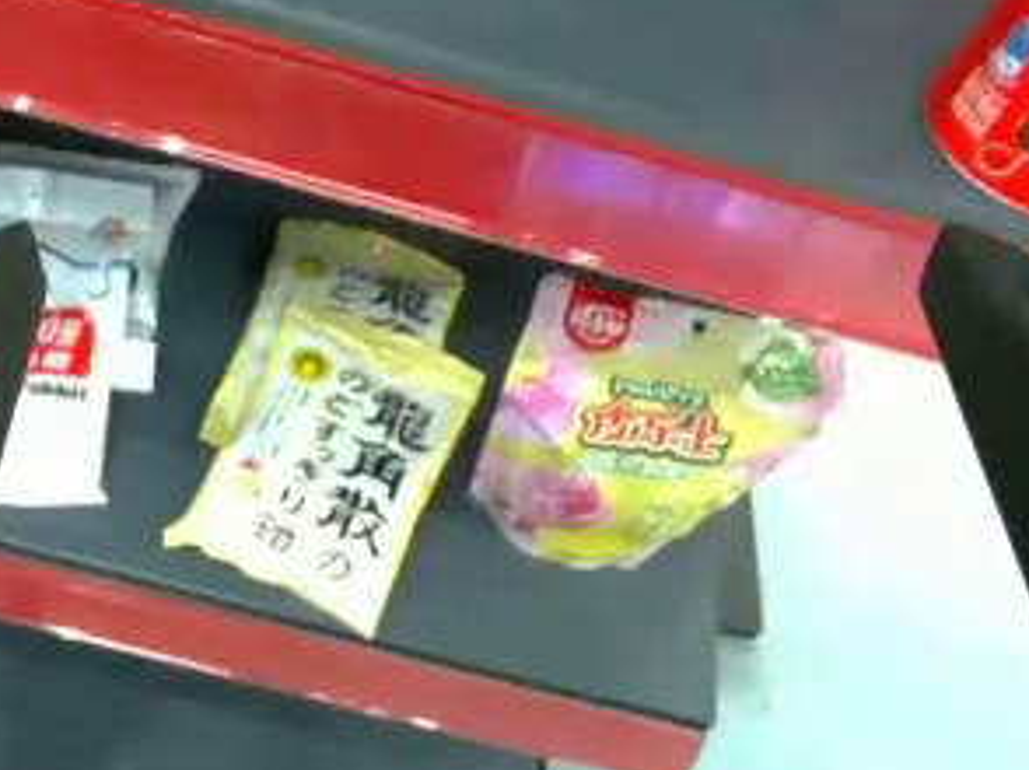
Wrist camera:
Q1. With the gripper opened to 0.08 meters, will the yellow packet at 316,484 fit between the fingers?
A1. No

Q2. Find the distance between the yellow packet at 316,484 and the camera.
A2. 0.689 meters

